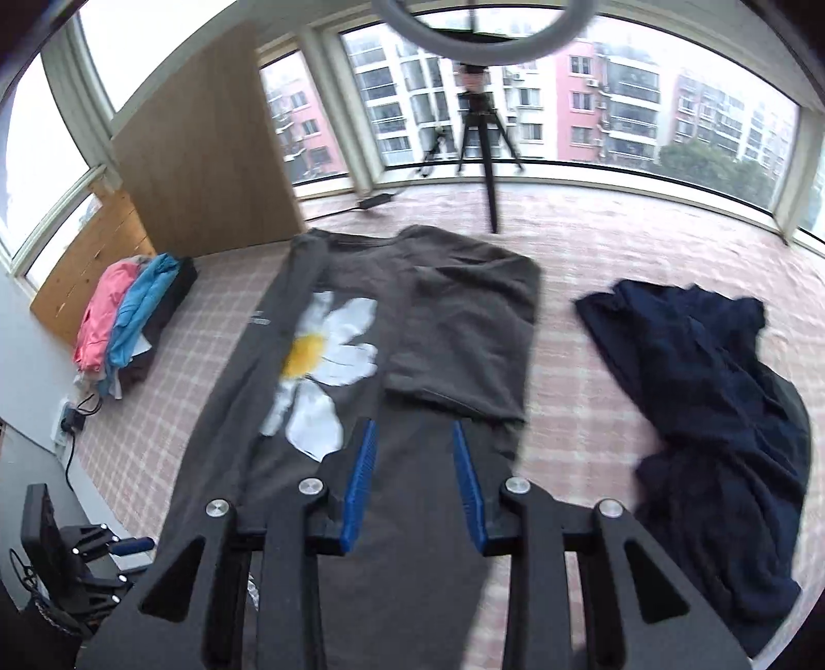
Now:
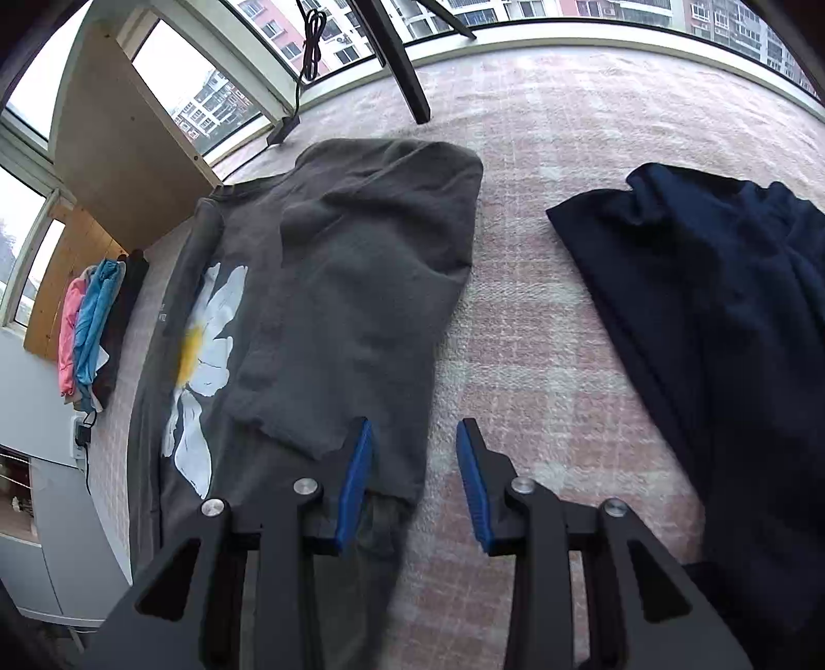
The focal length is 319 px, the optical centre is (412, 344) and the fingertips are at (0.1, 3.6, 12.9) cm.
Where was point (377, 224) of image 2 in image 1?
[488, 295]
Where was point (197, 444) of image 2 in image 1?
[322, 420]
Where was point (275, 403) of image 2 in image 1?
[431, 383]
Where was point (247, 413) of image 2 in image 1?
[408, 387]
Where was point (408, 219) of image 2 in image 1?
[510, 296]
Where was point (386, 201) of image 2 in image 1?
[498, 283]
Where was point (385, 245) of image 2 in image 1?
[499, 307]
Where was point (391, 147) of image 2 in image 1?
[484, 247]
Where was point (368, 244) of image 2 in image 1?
[487, 305]
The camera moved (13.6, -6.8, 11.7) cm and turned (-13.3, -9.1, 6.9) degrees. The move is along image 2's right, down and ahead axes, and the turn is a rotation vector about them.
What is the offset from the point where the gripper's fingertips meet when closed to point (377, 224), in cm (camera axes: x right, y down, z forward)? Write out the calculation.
In image 1: (488, 295)
Lens distortion: small
With the camera's turn undone = (488, 295) rotated by (13.3, 9.1, -6.9) degrees = (540, 196)
Shift in x = 540 − 377 = 163 px
Pixels from centre = 540 − 412 = 128 px
Depth = (focal length × move right − pixels from centre × move ahead) / shift = (319 × 13.6 − 128 × 11.7) / 163 = (4338.4 − 1497.6) / 163 = 2840.8 / 163 = 17.4 cm
Right of the camera ≈ -2.0 cm
Down from the camera ≈ -6.9 cm
From the fingertips = (right, down, depth) − fingertips = (-2.0, -6.9, 17.4) − (0.1, 3.6, 12.9) = (-2.1, -10.5, 4.5) cm
Is that point where the fingertips would close? no
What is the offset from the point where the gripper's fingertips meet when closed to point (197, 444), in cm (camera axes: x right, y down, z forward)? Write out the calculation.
In image 1: (322, 420)
Lens distortion: too large to triangulate
Depth ≈ 20.1 cm
Right of the camera ≈ -17.0 cm
Down from the camera ≈ 7.9 cm
From the fingertips = (right, down, depth) − fingertips = (-17.0, 7.9, 20.1) − (0.1, 3.6, 12.9) = (-17.1, 4.3, 7.2) cm
Is that point where the fingertips would close? no
